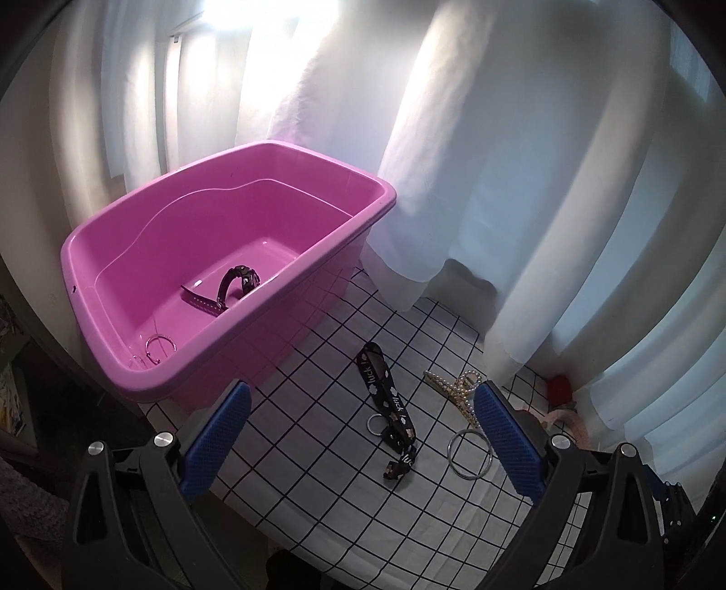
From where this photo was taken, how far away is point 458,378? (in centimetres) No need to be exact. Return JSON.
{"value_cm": 39}

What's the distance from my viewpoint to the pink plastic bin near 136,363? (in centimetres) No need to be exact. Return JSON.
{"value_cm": 28}

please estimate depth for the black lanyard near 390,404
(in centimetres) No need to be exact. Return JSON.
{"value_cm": 33}

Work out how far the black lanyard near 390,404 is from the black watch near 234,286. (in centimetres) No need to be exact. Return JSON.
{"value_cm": 29}

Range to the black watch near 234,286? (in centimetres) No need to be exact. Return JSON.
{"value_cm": 40}

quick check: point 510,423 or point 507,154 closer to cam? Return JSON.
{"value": "point 510,423"}

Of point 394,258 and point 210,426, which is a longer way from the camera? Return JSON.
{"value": "point 394,258"}

